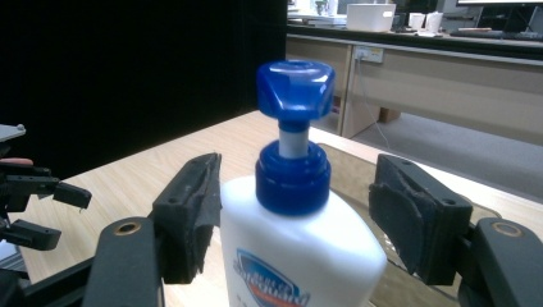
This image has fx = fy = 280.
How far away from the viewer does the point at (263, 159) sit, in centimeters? 12.7 cm.
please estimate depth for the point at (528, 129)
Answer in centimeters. 127.0 cm.
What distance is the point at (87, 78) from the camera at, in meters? 1.116 m.
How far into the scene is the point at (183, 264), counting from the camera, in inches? 2.9 in.
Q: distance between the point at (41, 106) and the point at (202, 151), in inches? 33.5 in.
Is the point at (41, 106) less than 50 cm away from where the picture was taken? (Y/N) N.
